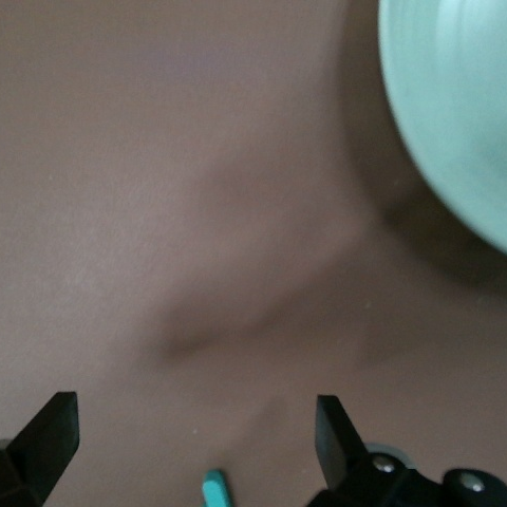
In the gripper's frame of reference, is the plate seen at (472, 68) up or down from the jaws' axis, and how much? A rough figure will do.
It's 13 cm up.
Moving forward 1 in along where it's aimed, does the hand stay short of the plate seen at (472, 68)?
No.
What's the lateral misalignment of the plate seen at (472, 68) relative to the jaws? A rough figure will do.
About 11 cm right, I think.
